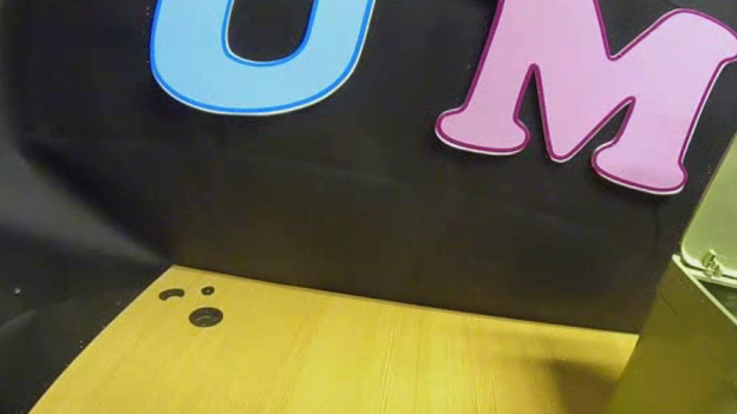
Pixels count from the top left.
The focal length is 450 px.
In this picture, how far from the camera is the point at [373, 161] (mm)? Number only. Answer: 574
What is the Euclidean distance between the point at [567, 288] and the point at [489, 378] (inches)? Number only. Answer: 8.0
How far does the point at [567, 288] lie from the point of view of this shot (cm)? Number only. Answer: 61.5
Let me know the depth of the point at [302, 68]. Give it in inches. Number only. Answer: 20.0
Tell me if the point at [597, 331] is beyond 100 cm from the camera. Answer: No
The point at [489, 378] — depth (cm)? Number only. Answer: 54.9
